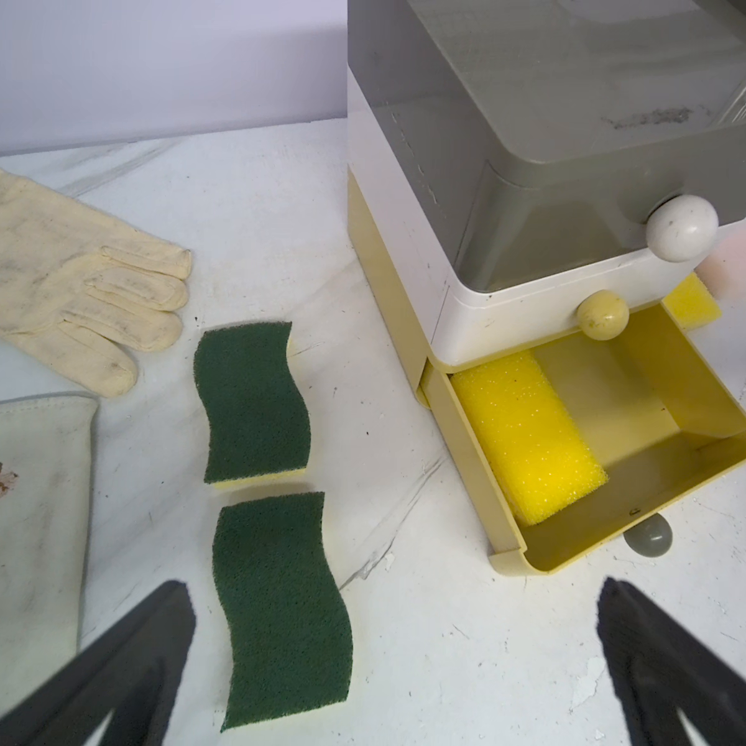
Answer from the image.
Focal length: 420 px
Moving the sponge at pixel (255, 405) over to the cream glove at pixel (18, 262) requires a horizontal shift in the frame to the left.
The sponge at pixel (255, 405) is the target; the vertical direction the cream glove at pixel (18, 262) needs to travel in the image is down.
